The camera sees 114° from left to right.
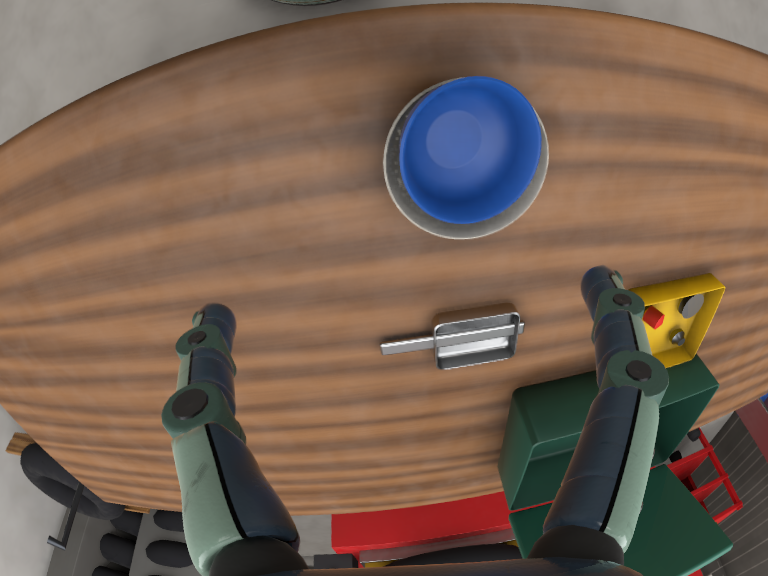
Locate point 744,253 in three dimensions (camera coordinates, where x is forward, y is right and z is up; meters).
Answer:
(0.332, 0.449, 0.043)

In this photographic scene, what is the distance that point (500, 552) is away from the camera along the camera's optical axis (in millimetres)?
1259

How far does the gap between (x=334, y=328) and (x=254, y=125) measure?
0.620 feet

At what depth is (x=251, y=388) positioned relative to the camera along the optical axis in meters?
0.391

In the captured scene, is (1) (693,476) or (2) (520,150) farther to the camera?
(1) (693,476)

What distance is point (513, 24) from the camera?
0.207 meters

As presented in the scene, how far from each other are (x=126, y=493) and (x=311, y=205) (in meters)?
0.721

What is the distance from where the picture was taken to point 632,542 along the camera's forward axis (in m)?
0.353

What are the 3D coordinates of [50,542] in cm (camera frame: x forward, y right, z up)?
(89.2, -134.0, -102.3)

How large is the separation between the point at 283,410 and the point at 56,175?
338mm

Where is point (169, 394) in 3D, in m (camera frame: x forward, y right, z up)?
(0.394, -0.251, -0.125)

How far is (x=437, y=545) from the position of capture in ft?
4.646

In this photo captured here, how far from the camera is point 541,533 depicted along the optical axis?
0.418m

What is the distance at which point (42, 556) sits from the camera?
1556mm

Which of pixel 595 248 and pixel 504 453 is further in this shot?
pixel 504 453

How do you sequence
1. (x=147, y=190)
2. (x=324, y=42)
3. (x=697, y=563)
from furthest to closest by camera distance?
(x=697, y=563)
(x=147, y=190)
(x=324, y=42)

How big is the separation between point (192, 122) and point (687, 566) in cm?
68.7

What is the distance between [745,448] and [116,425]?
4.267 m

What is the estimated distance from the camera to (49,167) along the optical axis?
230 mm

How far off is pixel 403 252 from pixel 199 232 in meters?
0.165

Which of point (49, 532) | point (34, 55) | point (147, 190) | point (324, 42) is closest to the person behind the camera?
point (324, 42)

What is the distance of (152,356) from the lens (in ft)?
1.172

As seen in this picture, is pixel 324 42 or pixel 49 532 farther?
pixel 49 532
